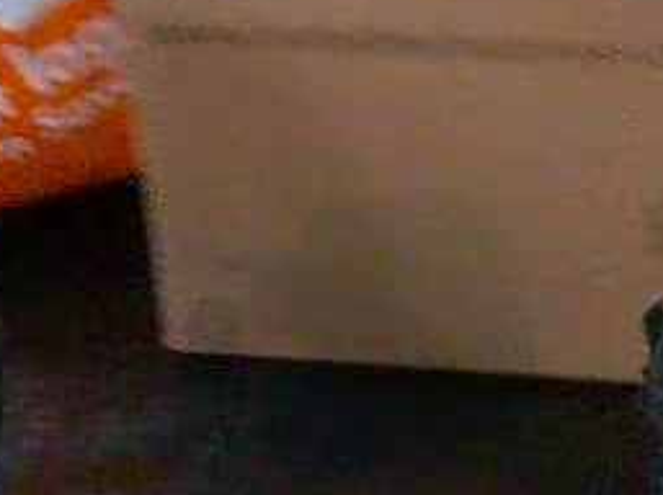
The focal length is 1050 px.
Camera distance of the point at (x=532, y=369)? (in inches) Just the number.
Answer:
11.8
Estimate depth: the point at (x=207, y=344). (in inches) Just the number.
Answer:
12.1
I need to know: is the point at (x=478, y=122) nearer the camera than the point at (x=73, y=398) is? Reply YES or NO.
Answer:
YES
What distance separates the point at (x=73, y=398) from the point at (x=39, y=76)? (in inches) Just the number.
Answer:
3.8
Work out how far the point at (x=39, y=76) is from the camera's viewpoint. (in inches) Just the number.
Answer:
11.4
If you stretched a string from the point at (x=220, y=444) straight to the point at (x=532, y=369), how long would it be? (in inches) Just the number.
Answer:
3.6
